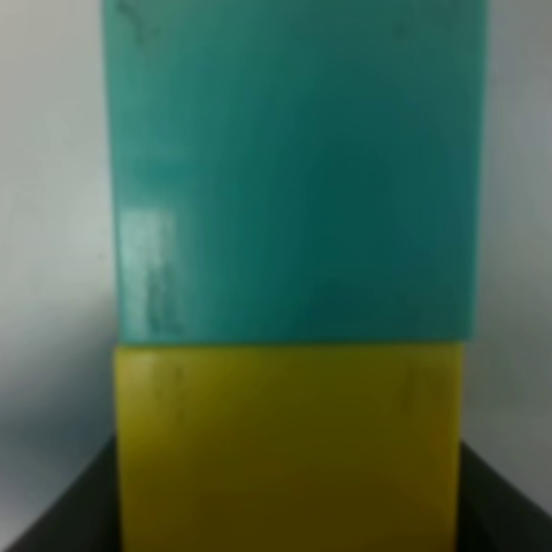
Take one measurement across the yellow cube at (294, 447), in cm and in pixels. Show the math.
Actual size ≈ 4.3 cm
Edge pixels: (117, 447), (458, 447)
Size in the image = 458 - 117 = 341 px
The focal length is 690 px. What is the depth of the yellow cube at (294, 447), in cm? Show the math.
Distance from the camera = focal length × actual size / size in the image = 690 × 4.3 / 341 = 8.7 cm
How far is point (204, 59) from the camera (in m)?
0.081
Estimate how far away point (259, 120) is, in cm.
8.2
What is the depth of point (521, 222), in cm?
11.6
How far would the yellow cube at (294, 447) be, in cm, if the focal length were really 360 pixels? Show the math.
Distance from the camera = focal length × actual size / size in the image = 360 × 4.3 / 341 = 4.5 cm
